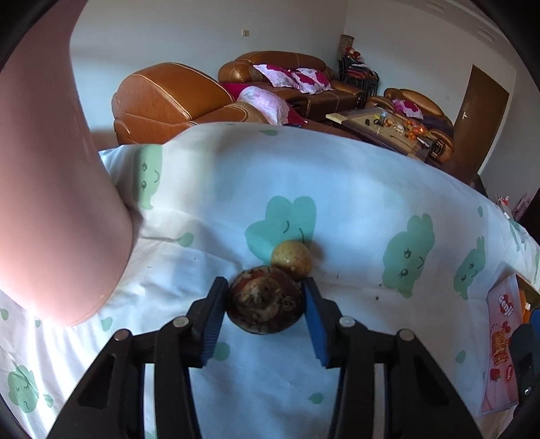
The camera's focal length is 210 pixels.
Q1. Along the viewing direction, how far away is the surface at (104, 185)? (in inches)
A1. 4.3 in

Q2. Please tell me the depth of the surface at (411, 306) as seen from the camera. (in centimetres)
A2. 12.0 cm

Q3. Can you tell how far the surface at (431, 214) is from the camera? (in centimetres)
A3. 11.4 cm

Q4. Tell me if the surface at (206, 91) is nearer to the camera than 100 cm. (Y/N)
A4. Y

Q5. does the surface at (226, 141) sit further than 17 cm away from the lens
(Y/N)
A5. N

